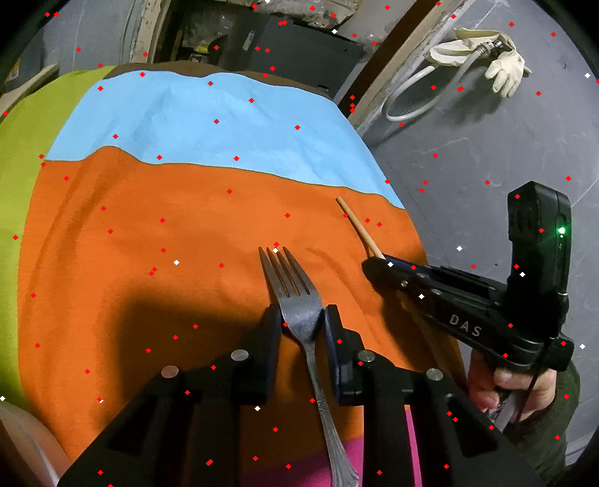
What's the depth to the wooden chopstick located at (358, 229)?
about 0.187m
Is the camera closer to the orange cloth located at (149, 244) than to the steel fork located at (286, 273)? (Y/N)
Y
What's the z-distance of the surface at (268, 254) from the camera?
about 0.142m
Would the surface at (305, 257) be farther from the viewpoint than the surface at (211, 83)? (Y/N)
N
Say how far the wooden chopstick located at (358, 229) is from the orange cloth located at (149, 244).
about 0.154m
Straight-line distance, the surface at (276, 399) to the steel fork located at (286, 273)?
about 0.073m
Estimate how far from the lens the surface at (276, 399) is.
about 0.101m
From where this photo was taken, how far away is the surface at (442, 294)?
about 0.118m
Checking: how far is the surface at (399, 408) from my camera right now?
about 0.051m
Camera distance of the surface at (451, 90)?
about 0.482m
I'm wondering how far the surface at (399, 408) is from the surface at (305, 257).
about 0.113m
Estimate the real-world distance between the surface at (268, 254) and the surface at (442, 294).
about 0.110m
